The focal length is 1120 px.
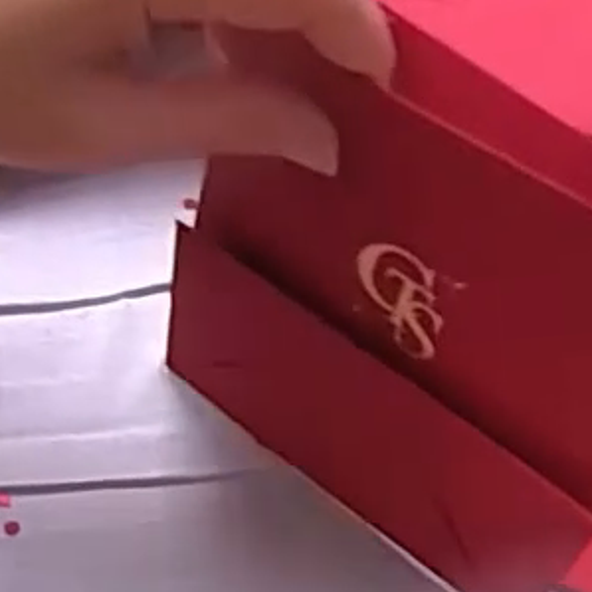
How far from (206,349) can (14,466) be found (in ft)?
0.232

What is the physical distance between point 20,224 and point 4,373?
6.3 cm

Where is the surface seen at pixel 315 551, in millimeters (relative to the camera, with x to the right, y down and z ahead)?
(6, 78, 335)

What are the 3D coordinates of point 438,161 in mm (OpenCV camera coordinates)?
(30, -28, 251)

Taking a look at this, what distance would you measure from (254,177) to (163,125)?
0.035 meters

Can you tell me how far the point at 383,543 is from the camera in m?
0.338

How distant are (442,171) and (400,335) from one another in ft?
0.174

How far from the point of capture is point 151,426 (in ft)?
1.160

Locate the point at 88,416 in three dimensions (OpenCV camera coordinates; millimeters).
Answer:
(-67, 38, 353)

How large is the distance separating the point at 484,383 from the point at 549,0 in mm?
155

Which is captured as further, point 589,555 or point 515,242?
point 589,555

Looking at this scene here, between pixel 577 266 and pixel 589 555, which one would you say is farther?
pixel 589 555

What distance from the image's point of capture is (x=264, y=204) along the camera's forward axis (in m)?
0.290

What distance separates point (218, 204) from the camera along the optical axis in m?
0.299

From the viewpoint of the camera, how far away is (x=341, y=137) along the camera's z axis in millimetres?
262

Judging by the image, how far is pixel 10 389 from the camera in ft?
1.168

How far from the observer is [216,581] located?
32.7 centimetres

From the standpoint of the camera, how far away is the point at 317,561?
1.095 feet

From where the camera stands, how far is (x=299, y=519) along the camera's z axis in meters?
0.340

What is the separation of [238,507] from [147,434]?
3.8 cm
